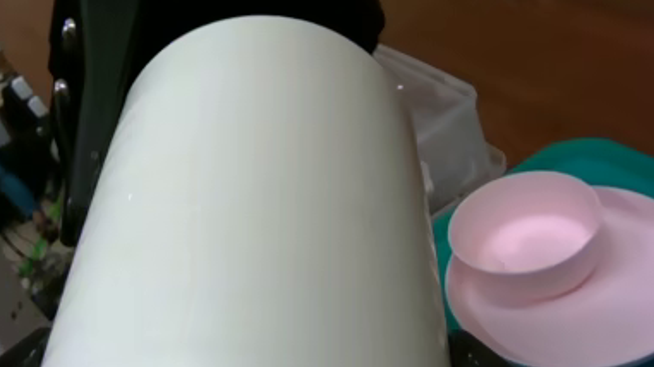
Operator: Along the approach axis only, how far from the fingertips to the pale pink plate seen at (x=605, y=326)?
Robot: 24.2 cm
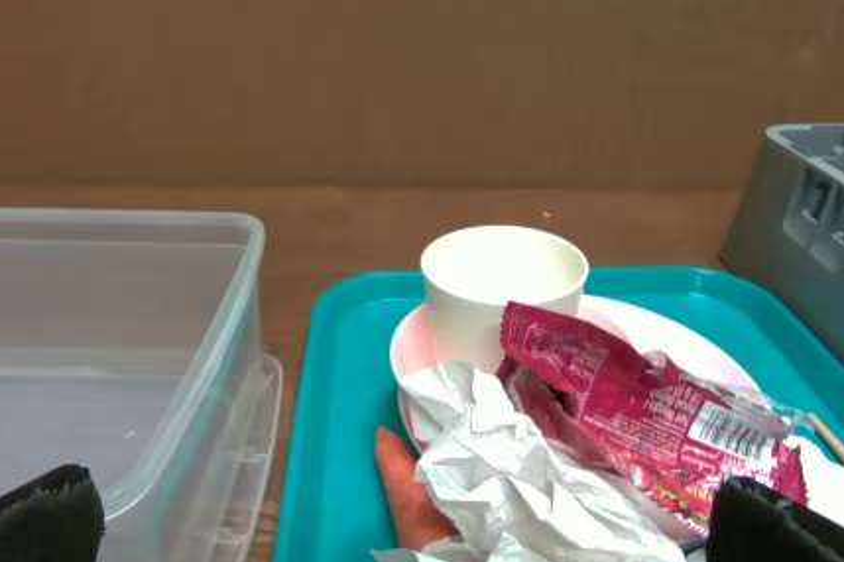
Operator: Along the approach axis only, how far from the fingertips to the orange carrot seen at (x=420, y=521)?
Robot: 11.9 cm
